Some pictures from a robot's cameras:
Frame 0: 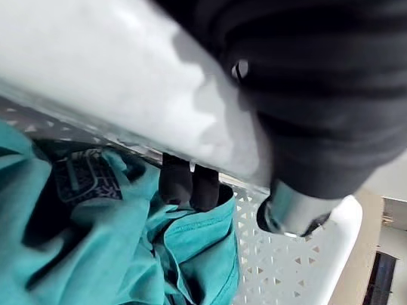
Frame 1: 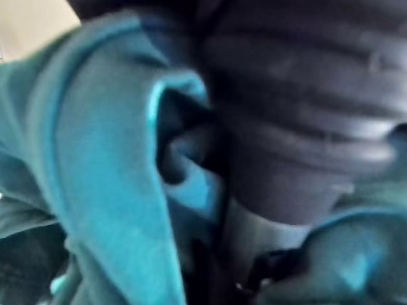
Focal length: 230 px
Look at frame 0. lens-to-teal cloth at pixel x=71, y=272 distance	94 millimetres.
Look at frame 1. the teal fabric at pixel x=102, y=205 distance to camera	56 millimetres.
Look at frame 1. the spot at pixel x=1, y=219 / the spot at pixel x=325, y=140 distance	137 millimetres.
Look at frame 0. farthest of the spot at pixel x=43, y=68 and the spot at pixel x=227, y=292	The spot at pixel x=227, y=292.
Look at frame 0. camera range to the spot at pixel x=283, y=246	200 millimetres.
